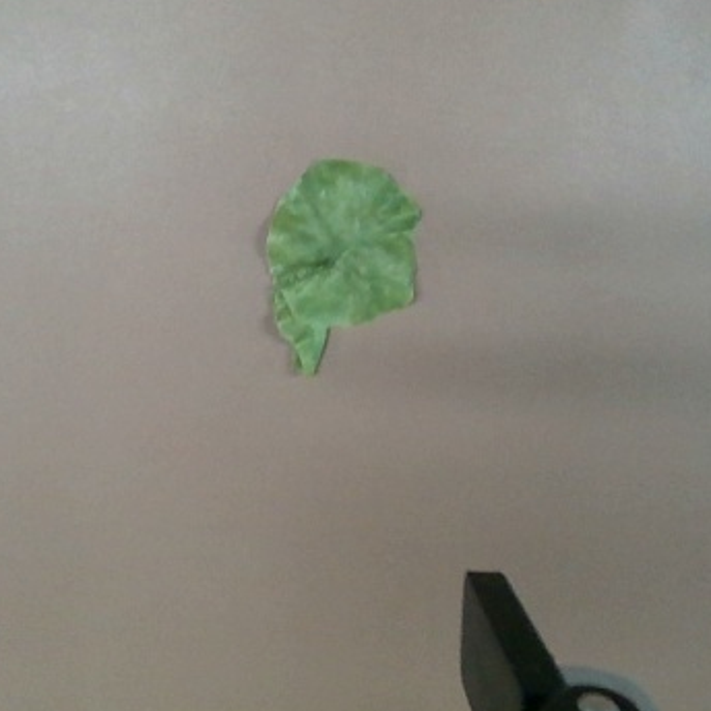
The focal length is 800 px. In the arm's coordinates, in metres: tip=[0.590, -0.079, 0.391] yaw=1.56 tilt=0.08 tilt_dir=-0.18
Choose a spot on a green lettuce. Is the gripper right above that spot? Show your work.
Green lettuce: pixel (344, 226)
Going straight down, the gripper lands at: (272, 304)
Error right in the picture ≈ 0.049 m
Error up in the picture ≈ 0.053 m
Picture right, in the arm's axes = (cos(yaw), sin(yaw)) = (cos(1.56), sin(1.56)) = (0.011, 1.000)
Picture up, in the arm's axes = (-sin(yaw), cos(yaw)) = (-1.000, 0.011)
Move = error right × picture right + error up × picture up = 0.049 × (0.011, 1.000) + 0.053 × (-1.000, 0.011) = (-0.052, 0.050) m
Target = tip + move = (0.590, -0.079) + (-0.052, 0.050) = (0.538, -0.029) m
Length of the move = √((-0.052)² + 0.050²) = 0.072 m
Lined up (within 0.02 m)? 0.072 ≥ 0.02, so no
